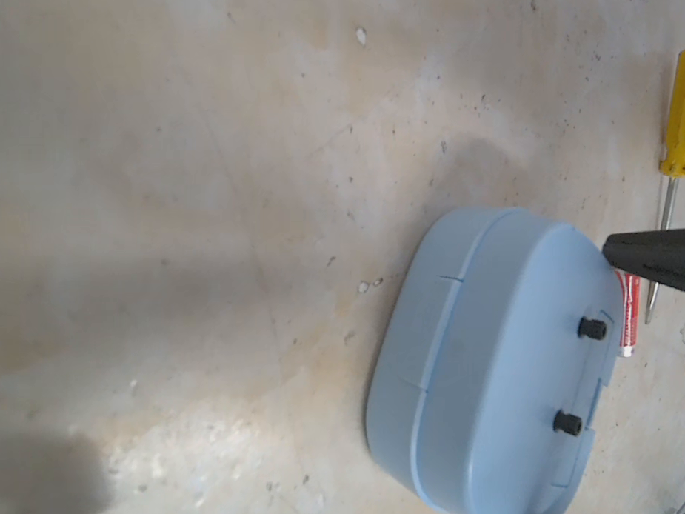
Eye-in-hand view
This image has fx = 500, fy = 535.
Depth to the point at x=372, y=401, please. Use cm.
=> 14.8
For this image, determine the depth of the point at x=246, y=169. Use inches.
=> 4.4
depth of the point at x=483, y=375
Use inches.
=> 5.1
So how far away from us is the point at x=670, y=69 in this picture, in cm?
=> 28.9
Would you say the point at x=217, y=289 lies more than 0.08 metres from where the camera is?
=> Yes
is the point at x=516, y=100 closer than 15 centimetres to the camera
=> No
